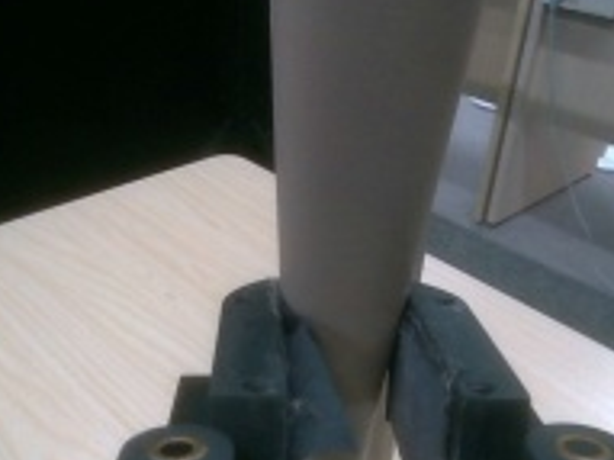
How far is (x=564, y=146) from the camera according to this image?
7.628ft

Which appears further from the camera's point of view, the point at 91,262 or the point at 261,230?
the point at 261,230

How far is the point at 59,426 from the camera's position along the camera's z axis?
41.5 cm

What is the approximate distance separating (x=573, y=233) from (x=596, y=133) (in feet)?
1.465

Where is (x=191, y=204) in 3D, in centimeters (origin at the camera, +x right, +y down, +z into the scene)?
(-11.1, -2.4, 66.5)

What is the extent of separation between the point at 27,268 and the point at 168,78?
65.7 centimetres

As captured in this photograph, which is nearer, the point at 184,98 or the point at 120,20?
the point at 120,20

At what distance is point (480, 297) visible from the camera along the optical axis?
56.5 centimetres

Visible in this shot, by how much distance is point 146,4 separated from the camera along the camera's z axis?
3.542ft

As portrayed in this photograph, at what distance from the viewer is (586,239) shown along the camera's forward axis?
2236mm

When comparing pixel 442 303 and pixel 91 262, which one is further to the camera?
pixel 91 262

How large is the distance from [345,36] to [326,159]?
14 mm

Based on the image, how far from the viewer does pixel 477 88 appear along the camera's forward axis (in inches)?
82.18

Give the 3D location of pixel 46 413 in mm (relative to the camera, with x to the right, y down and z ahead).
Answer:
(-164, 115, 424)

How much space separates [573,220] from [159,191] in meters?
1.940

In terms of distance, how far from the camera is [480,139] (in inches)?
100.89

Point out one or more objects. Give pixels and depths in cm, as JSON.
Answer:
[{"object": "spatula handle", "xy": [361, 194], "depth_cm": 8.1}]

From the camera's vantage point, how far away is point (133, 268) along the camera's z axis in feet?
1.864
